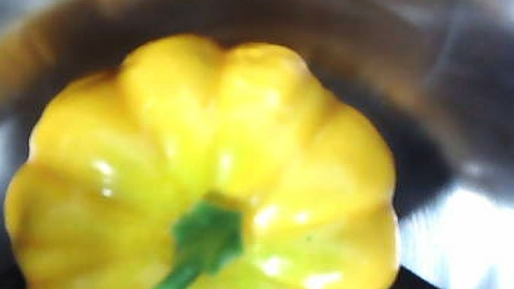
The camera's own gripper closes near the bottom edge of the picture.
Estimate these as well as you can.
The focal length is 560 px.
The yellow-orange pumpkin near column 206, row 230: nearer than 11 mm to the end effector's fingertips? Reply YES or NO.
NO
